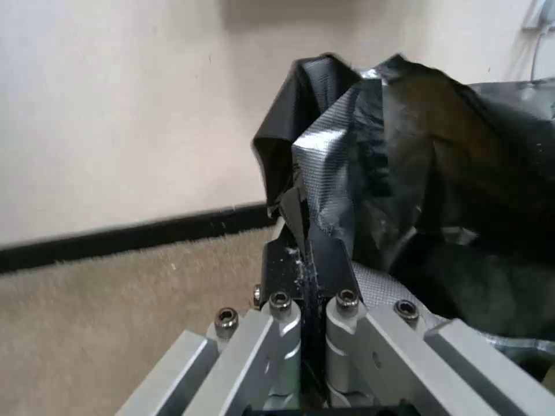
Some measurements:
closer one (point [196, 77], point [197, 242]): Point [196, 77].
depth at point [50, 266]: 574 mm.
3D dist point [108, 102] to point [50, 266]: 315 mm.
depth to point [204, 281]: 563 mm.
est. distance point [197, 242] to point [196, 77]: 271 mm.
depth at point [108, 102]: 452 mm.
